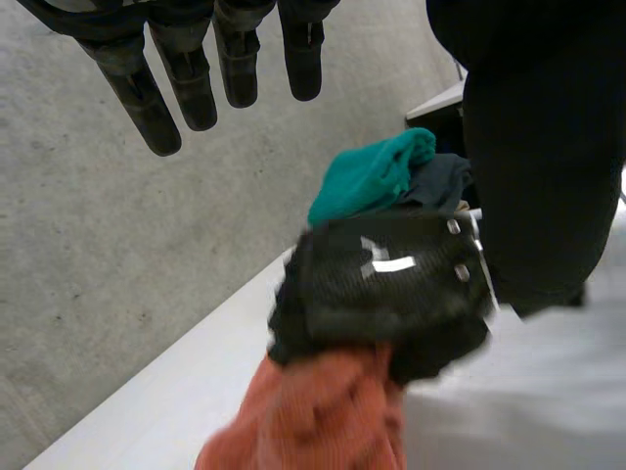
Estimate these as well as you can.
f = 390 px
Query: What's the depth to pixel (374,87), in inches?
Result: 60.1
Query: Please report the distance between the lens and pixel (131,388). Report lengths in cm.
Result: 61.8
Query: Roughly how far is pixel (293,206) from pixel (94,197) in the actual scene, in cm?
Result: 51.4
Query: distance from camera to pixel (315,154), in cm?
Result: 116.0
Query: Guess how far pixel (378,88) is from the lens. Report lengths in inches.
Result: 61.0
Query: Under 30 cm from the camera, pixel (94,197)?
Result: No.
